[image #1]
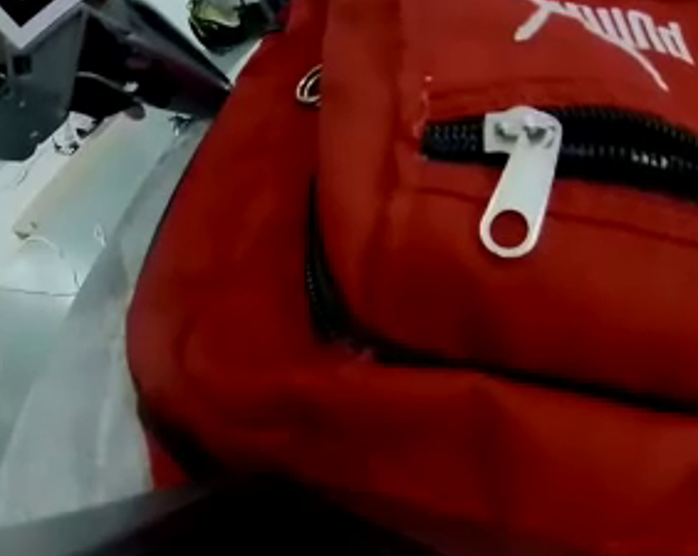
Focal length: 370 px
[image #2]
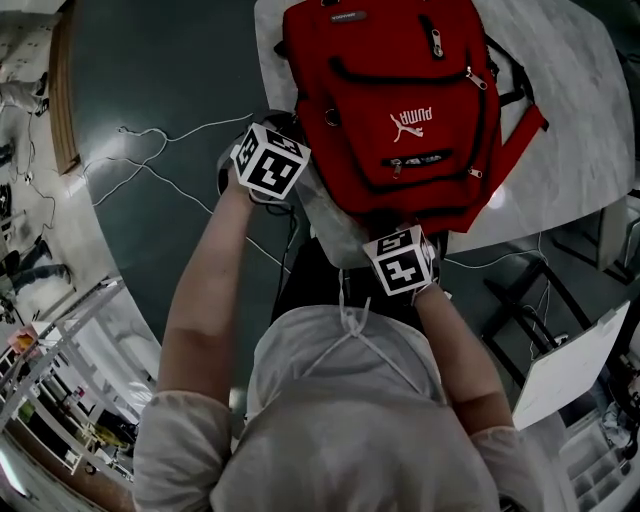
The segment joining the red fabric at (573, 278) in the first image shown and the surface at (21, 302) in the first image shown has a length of 1795 millimetres.
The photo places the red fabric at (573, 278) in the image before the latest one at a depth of 84 millimetres.
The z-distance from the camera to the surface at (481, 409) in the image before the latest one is 80 millimetres.
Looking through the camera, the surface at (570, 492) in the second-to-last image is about 72 millimetres away.
